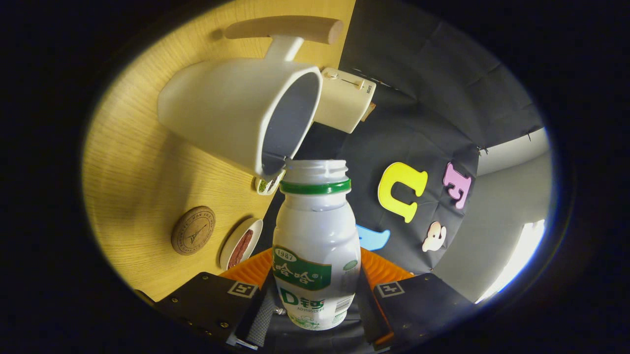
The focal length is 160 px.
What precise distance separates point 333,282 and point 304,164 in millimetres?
80

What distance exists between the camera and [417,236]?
796 mm

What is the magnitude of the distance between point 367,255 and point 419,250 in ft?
3.29

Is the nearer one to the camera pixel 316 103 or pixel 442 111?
pixel 316 103

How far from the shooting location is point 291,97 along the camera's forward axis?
9.5cm

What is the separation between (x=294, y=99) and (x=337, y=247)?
4.35 inches

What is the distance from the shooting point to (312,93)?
92mm

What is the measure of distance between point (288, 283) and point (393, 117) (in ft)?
3.34

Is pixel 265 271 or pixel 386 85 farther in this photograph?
pixel 386 85

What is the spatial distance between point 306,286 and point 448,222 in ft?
4.04

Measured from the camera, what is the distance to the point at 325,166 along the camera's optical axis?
0.257 feet

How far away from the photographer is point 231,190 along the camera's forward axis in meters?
0.25

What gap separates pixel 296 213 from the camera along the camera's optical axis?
81 mm

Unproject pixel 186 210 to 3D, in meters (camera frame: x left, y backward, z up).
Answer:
(0.154, -0.138, -0.036)

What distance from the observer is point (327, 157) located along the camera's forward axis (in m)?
0.75

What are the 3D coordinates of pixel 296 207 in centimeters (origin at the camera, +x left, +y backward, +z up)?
(1.1, -8.1, -1.4)

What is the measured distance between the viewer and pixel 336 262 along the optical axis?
3.06 inches

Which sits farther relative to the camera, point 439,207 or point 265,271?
point 439,207

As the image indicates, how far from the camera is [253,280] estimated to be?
0.08 m

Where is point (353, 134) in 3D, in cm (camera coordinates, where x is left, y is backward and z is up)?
(-17.5, -77.7, 28.5)

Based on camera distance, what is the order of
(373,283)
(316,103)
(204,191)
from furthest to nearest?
(204,191) → (316,103) → (373,283)

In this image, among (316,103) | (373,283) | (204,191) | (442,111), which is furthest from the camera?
(442,111)

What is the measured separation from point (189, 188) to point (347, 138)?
748 mm
